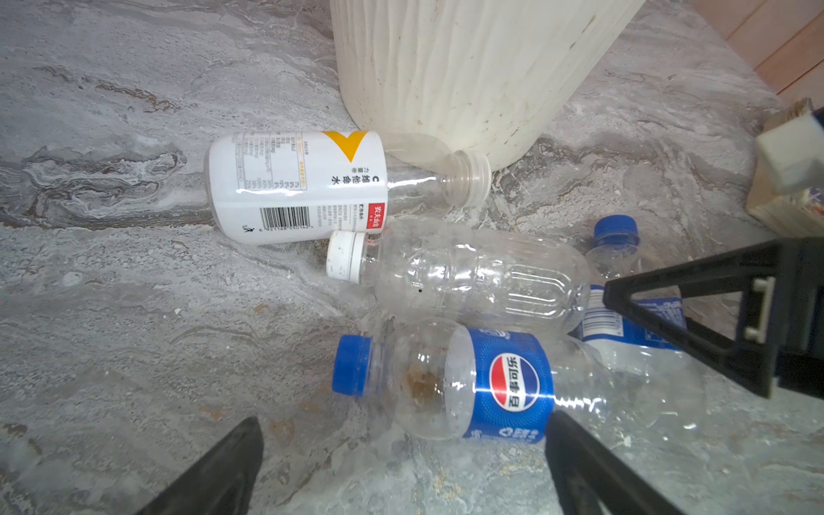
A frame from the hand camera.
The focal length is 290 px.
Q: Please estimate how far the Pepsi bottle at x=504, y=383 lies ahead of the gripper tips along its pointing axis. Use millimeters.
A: 43
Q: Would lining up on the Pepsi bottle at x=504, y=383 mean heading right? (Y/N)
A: Y
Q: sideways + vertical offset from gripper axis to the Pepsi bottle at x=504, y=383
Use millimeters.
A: right by 52 and down by 27
